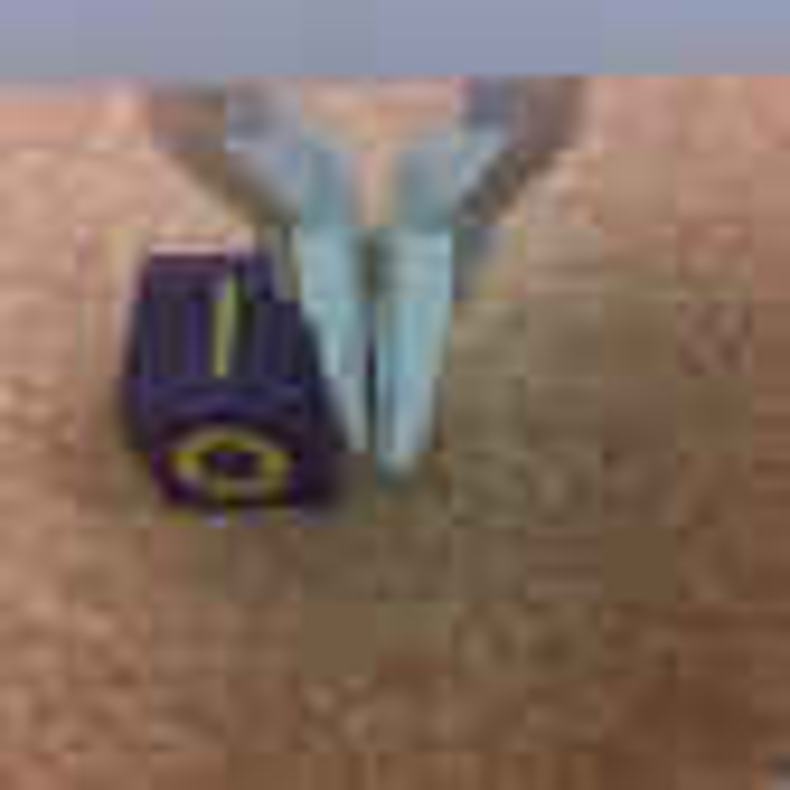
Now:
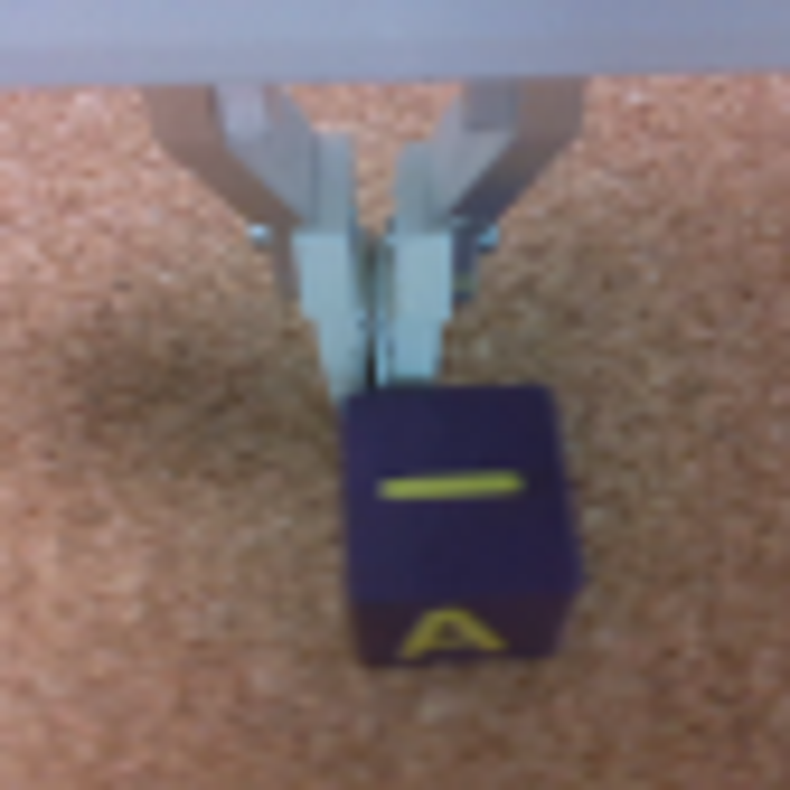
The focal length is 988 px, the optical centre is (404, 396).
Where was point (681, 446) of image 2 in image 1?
out of view
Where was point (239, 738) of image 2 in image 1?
out of view
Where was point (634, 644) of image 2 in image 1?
out of view
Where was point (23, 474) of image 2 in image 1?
out of view
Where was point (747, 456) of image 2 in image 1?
out of view
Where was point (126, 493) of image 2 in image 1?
out of view
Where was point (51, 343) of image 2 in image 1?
out of view
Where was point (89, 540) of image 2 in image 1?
out of view
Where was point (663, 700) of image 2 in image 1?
out of view
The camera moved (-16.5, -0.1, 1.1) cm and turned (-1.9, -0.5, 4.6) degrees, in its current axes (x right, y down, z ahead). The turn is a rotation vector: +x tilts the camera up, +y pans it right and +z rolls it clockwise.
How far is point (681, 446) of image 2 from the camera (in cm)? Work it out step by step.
Match in image 1: out of view, so can't triangulate
Estimated depth ≈ 19.0 cm
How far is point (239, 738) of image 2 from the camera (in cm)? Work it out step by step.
Match in image 1: out of view, so can't triangulate
Estimated depth ≈ 16.5 cm
